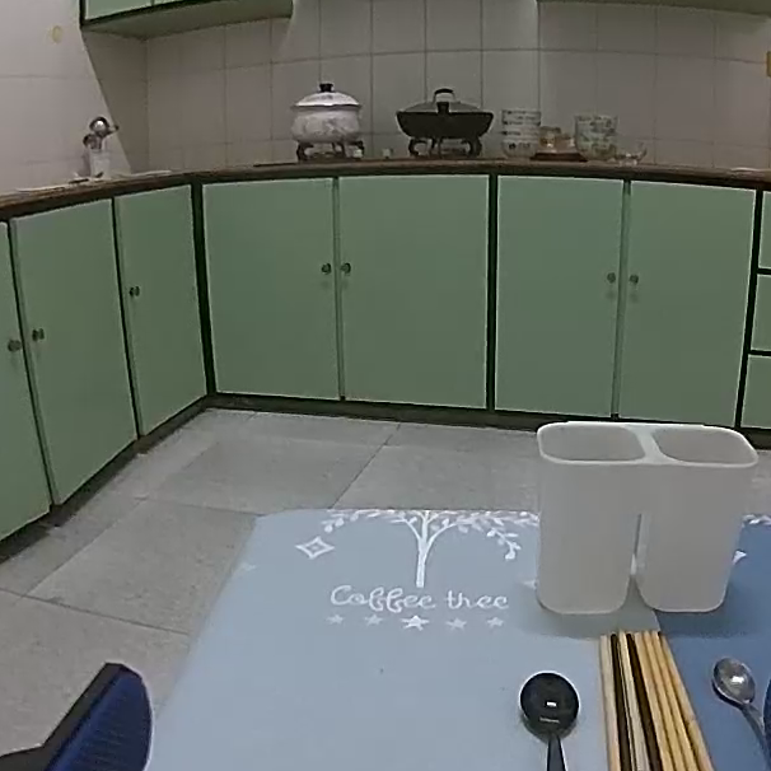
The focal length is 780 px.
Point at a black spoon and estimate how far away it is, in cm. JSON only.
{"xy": [545, 700], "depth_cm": 44.9}
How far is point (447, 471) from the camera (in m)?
2.057
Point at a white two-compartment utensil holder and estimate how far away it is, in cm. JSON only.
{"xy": [664, 493], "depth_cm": 51.3}
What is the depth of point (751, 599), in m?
0.561
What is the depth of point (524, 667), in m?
0.497
